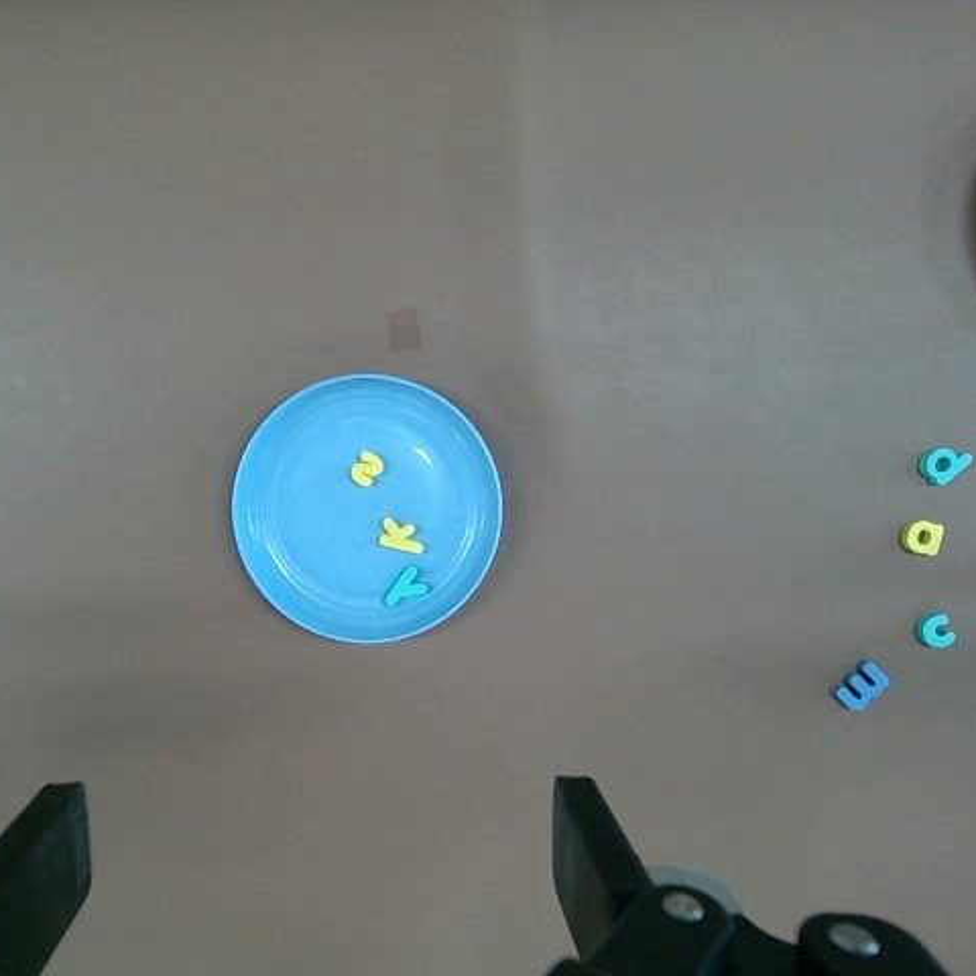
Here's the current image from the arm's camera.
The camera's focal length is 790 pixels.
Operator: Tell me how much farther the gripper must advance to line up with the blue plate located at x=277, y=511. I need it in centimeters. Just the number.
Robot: 43
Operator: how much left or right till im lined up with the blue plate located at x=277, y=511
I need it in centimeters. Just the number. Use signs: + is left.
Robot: 6
